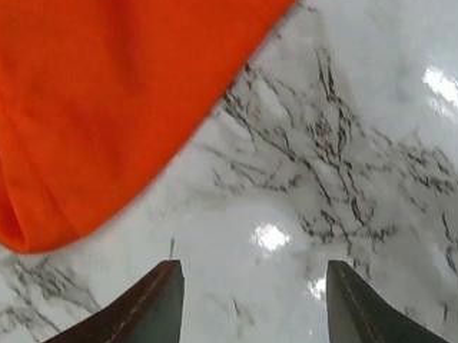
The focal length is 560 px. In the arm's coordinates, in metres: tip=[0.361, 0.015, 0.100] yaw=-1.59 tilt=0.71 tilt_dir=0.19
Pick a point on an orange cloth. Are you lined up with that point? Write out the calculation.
Orange cloth: pixel (35, 19)
Going straight down, the gripper lands at: (297, 210)
Gap right in the image ≈ -0.094 m
Gap up in the image ≈ 0.075 m
Image right, in the arm's axes = (cos(yaw), sin(yaw)) = (cos(-1.59), sin(-1.59)) = (-0.019, -1.000)
Image up, in the arm's axes = (-sin(yaw), cos(yaw)) = (1.000, -0.019)
Move = gap right * image right + gap up * image up = -0.094 * (-0.019, -1.000) + 0.075 * (1.000, -0.019) = (0.077, 0.093) m
New position = tip + move = (0.361, 0.015) + (0.077, 0.093) = (0.438, 0.108) m
Length of the move = sqrt(0.077^2 + 0.093^2) = 0.121 m
Lined up (within 0.02 m)? 0.121 >= 0.02, so no
